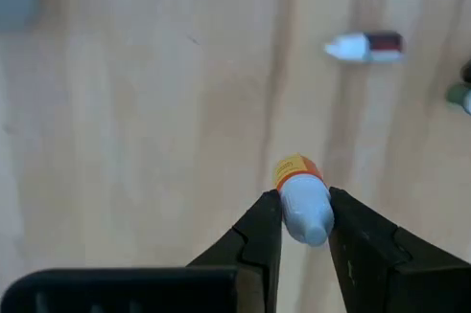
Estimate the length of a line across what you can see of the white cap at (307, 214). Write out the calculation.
True size ≈ 2.2 cm
Edge pixels: (302, 174), (312, 245)
Size in the image = √((312 − 302)² + (245 − 174)²) = 72 px
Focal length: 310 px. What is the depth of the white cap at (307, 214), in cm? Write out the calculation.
Distance = focal length × true size ÷ size in the image = 310 × 2.2 ÷ 72 = 9.5 cm
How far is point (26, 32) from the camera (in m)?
0.207
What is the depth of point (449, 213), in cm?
25.9
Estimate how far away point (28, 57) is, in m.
0.212
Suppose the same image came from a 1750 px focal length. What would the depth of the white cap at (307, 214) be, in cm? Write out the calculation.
Distance = focal length × true size ÷ size in the image = 1750 × 2.2 ÷ 72 = 53.5 cm
